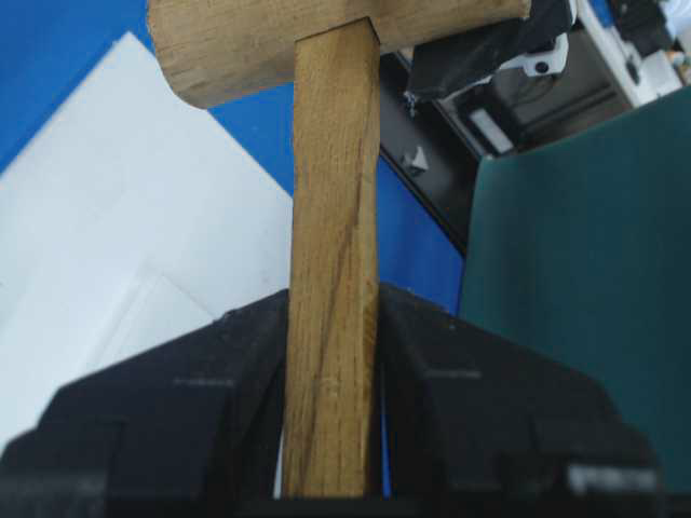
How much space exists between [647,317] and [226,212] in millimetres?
295

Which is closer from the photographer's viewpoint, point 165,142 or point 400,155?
point 165,142

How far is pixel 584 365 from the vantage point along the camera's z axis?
0.50 m

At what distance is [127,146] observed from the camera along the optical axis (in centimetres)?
39.9

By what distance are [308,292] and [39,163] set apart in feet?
0.87

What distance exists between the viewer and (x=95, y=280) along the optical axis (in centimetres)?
34.9

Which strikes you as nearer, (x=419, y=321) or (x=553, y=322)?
(x=419, y=321)

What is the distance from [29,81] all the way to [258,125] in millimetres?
175

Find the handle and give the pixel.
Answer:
[329,162]

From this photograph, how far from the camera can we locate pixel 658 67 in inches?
64.05

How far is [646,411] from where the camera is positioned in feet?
1.45

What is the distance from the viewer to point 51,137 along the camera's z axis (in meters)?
0.36

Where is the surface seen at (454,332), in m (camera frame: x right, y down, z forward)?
(0.017, 0.009, 0.104)

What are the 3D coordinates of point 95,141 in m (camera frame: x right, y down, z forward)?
(-0.134, -0.069, 0.382)

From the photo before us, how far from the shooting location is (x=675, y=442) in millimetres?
416

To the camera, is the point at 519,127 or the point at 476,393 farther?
the point at 519,127

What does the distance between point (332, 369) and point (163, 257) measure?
28.2cm

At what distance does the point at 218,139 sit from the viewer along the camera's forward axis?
18.26 inches
